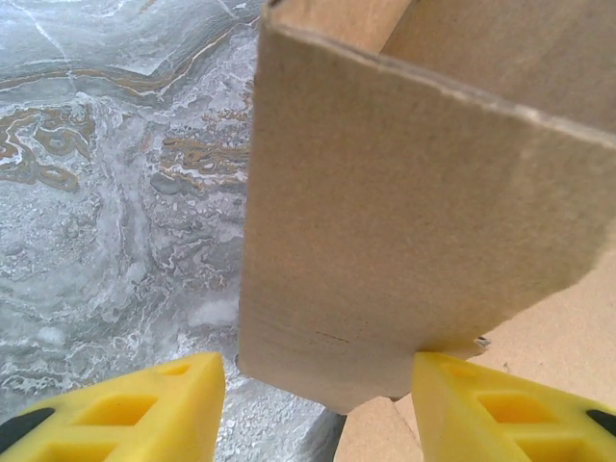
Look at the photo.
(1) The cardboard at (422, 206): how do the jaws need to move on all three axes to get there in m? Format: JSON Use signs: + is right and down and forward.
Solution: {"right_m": 0.015, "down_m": -0.050, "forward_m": -0.015}
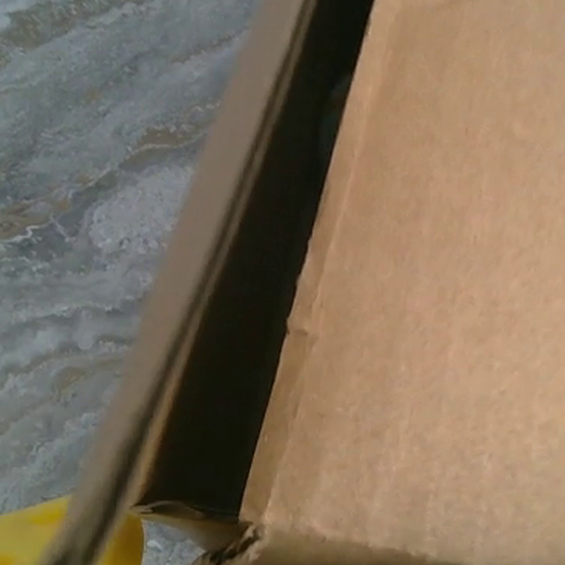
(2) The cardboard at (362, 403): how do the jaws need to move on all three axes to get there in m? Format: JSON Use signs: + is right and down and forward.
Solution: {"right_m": 0.001, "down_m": -0.028, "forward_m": -0.008}
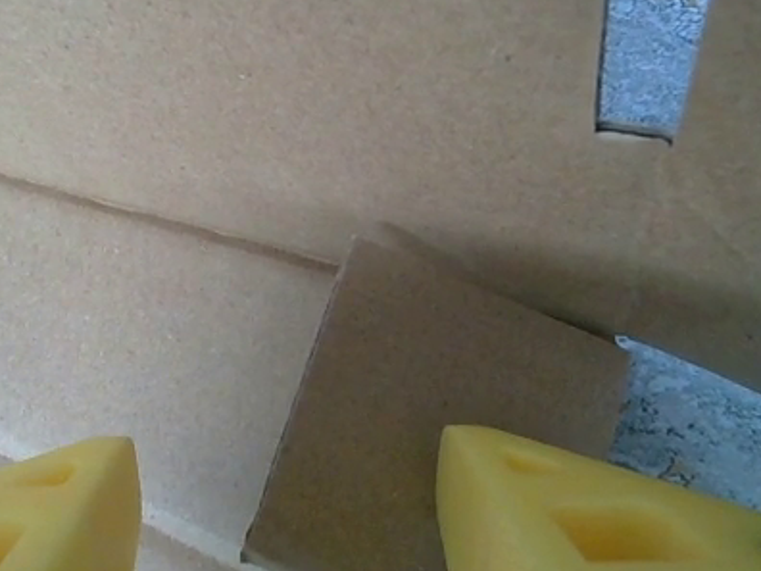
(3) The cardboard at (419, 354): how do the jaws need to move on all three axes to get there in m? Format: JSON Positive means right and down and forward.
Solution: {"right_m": 0.018, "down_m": -0.006, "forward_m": 0.014}
